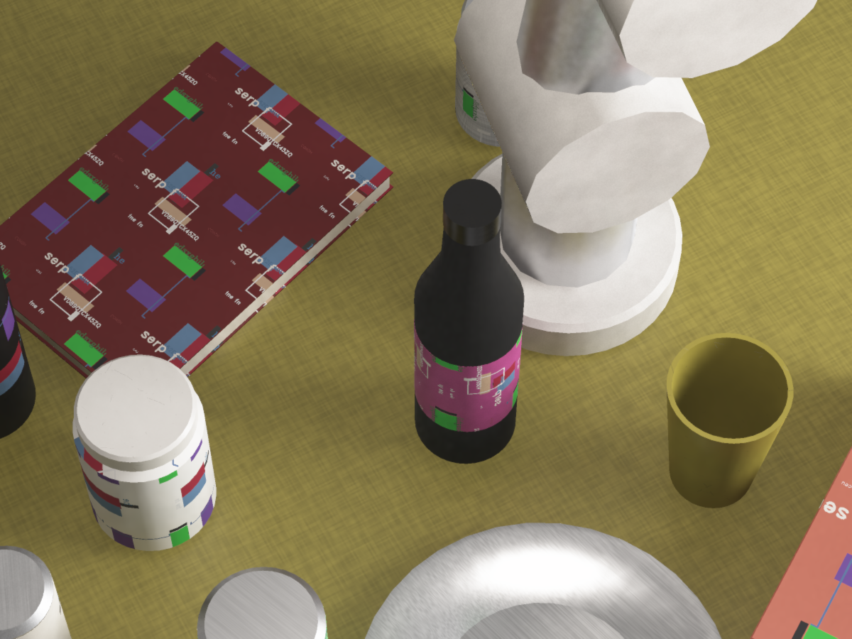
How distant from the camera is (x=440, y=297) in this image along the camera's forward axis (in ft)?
4.168

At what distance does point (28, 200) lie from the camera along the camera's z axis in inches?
58.91

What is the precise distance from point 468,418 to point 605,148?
183 mm

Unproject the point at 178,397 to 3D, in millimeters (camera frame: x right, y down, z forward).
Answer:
(-134, 42, 1296)

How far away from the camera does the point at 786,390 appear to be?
131.7 cm

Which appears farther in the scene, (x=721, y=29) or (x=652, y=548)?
(x=652, y=548)

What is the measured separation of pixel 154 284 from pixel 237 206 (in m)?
0.074

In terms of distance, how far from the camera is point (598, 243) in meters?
1.387

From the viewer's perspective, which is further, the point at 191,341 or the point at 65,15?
the point at 65,15

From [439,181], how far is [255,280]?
0.141 m

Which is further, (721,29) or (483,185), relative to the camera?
(483,185)

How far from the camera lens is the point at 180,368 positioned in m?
1.416

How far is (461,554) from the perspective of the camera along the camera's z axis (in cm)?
135.6

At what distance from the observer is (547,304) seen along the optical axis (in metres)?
1.417

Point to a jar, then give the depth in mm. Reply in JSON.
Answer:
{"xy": [144, 452], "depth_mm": 1279}

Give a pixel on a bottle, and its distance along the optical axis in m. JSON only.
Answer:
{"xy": [468, 332], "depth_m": 1.278}

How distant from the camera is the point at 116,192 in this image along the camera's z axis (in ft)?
4.853

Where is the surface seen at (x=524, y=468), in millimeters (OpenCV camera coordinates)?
(58, 87, 1400)

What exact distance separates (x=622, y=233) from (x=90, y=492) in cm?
34.2
